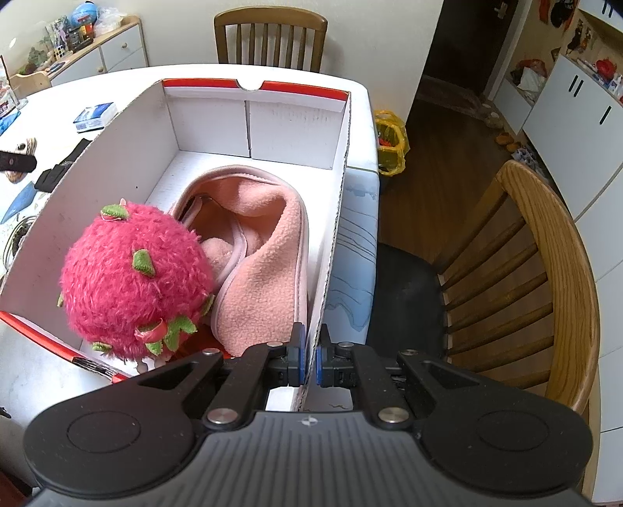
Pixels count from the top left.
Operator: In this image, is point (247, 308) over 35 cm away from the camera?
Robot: no
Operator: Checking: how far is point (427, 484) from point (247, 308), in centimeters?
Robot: 14.7 cm
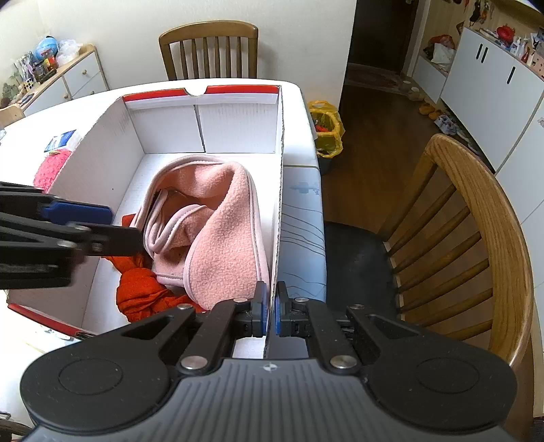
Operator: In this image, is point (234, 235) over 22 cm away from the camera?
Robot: no
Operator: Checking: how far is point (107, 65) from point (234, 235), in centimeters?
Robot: 145.8 cm
